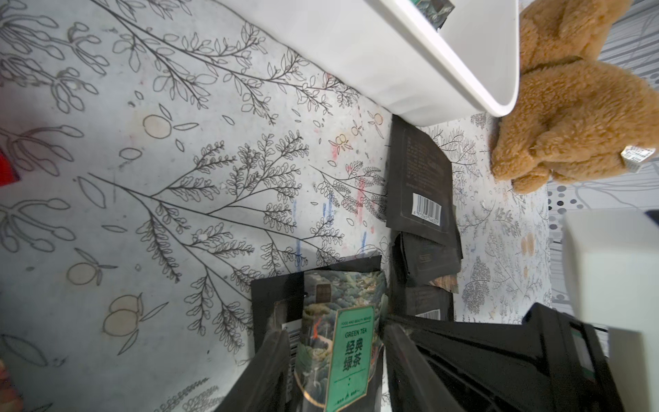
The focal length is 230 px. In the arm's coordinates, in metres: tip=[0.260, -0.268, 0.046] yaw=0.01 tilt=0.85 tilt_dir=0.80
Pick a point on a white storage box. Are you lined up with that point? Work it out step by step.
White storage box: at (410, 65)
Spot straight below the gripper: (306, 323)
Offset right in the picture ~ 0.036 m
Offset up in the picture ~ 0.118 m
Picture right, in the arm's axes = (cos(yaw), sin(yaw)) = (cos(0.01), sin(0.01)) = (1.000, 0.010)
Picture up, in the arm's axes = (-sin(yaw), cos(yaw)) = (-0.010, 1.000)
Move = offset right * picture right + offset up * picture up = 0.036 * (1.000, 0.010) + 0.118 * (-0.010, 1.000) = (0.035, 0.118) m
Goal = tip + move = (0.260, -0.268) + (0.035, 0.118) = (0.295, -0.150) m
Length of the move = sqrt(0.035**2 + 0.118**2) = 0.123 m
Lined up (within 0.02 m)? 0.123 >= 0.02, so no
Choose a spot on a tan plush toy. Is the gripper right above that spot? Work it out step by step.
Tan plush toy: at (577, 107)
Spot straight below the gripper: (306, 323)
Offset right in the picture ~ 0.304 m
Offset up in the picture ~ 0.167 m
Picture right, in the arm's axes = (cos(yaw), sin(yaw)) = (cos(0.01), sin(0.01)) = (1.000, 0.010)
Picture up, in the arm's axes = (-sin(yaw), cos(yaw)) = (-0.010, 1.000)
Move = offset right * picture right + offset up * picture up = 0.304 * (1.000, 0.010) + 0.167 * (-0.010, 1.000) = (0.302, 0.170) m
Goal = tip + move = (0.260, -0.268) + (0.302, 0.170) = (0.562, -0.098) m
Length of the move = sqrt(0.302**2 + 0.170**2) = 0.347 m
Lined up (within 0.02 m)? 0.347 >= 0.02, so no
